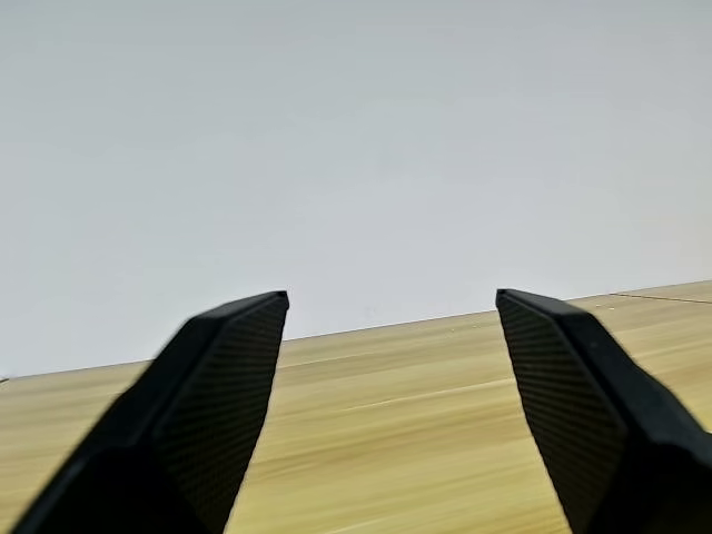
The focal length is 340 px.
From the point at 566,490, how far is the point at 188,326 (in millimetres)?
83

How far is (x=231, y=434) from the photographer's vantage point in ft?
0.234

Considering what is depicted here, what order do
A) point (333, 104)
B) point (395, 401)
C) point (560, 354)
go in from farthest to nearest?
point (333, 104) → point (395, 401) → point (560, 354)

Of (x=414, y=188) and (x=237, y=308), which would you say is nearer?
(x=237, y=308)

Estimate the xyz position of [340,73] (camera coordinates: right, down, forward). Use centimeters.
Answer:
(-3.6, -33.5, 53.6)

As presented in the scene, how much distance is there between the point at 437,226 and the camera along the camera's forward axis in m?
0.609

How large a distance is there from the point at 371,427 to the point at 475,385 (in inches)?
5.76

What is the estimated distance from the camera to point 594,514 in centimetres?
6.0

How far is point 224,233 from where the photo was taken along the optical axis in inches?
21.86

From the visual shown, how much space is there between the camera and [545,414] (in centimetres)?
7.6

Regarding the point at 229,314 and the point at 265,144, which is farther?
the point at 265,144

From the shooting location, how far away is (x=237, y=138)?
0.529m

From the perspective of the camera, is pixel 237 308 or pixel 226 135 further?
pixel 226 135

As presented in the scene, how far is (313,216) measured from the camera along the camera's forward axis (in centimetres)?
57.1

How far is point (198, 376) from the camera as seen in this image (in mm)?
60

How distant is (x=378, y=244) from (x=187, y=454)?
553 millimetres

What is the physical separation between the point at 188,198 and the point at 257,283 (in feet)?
0.559

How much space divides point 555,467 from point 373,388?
1.209 feet

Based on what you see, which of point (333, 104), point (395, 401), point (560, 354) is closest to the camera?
point (560, 354)

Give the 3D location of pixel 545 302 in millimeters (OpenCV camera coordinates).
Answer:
(43, 4, 80)

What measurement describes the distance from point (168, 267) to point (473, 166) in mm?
550

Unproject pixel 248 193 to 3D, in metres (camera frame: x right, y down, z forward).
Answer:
(-0.187, -0.150, 0.548)

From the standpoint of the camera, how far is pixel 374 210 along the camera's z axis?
0.586 m
